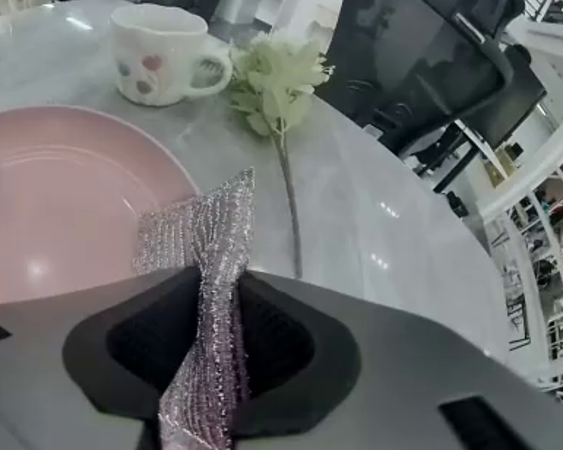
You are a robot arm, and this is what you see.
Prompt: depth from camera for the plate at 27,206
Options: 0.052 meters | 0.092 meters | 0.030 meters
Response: 0.092 meters

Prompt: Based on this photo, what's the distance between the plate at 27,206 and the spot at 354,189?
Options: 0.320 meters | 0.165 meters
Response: 0.320 meters

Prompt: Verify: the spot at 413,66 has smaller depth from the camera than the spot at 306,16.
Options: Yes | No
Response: Yes

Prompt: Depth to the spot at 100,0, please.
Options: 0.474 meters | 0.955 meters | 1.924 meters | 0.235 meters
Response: 0.235 meters

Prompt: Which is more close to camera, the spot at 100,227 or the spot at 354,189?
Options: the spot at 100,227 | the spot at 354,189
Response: the spot at 100,227

